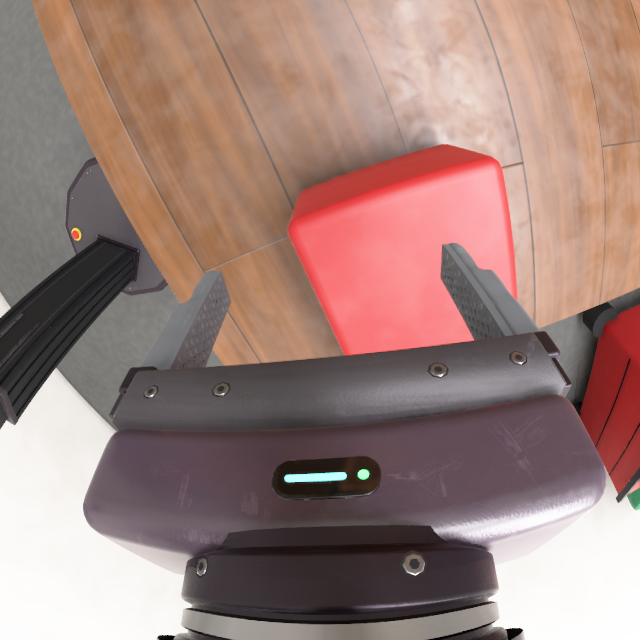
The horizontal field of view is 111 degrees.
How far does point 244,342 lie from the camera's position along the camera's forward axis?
46.5 cm

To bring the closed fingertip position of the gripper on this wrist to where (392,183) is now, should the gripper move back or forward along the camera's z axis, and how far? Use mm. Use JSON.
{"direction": "forward", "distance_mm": 64}

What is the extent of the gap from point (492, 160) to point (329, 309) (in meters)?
0.181

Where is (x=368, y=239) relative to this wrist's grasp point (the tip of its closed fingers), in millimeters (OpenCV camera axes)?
(31, -37, 80)

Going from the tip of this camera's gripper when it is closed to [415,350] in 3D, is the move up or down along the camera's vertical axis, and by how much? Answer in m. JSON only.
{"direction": "down", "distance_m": 0.031}

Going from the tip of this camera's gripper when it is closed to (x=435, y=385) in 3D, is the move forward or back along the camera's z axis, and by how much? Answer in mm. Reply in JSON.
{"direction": "back", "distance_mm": 95}

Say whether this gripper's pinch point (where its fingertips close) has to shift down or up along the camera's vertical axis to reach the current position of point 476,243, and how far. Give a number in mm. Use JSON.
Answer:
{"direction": "up", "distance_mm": 38}

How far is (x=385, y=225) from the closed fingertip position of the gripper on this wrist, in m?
0.096

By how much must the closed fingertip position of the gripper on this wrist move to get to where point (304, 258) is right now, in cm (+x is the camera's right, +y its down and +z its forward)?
(-1.8, -2.4, 9.1)

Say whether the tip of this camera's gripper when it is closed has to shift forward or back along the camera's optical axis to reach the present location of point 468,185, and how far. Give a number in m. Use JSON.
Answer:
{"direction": "forward", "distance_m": 0.051}

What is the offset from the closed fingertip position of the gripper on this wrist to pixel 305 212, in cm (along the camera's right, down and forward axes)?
(-1.7, -5.9, 8.1)

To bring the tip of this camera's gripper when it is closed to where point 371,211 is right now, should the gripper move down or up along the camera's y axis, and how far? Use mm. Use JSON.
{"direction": "up", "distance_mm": 55}

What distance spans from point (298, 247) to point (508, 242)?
6.82 inches

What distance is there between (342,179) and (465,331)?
0.615ft

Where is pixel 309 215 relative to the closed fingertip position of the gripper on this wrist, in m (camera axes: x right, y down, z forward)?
(-0.014, -0.054, 0.076)

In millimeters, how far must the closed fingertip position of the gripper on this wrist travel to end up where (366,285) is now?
107

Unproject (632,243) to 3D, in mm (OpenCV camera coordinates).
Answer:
(497, -122, 346)

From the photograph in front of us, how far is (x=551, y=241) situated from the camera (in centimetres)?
36.1

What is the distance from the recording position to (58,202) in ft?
3.543

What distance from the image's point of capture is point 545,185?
0.320 metres
